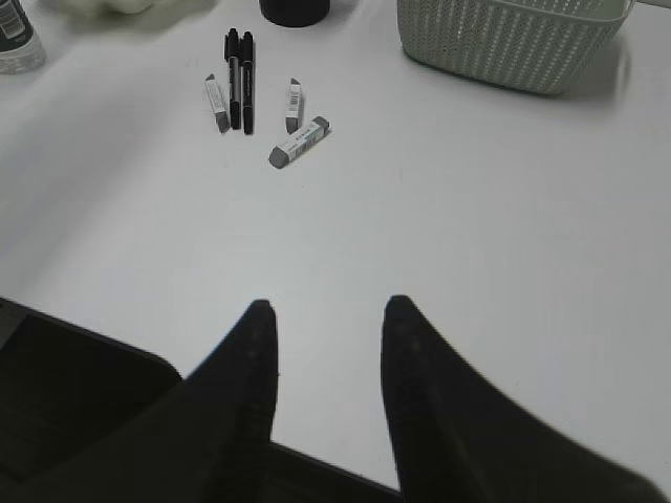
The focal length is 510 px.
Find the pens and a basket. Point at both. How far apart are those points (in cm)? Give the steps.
Pens: at (247, 81), depth ~ 48.1 cm
Basket: at (503, 42), depth ~ 44.7 cm
Difference in the image plane ~ 22.8 cm
Depth difference = 48.1 - 44.7 = 3.4 cm
Total distance = sqrt(difference in the image plane**2 + depth difference**2) = sqrt(22.8**2 + 3.4**2) = 23.1 cm
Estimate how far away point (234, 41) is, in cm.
50.9
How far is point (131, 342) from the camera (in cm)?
34.4
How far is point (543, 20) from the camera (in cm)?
41.9
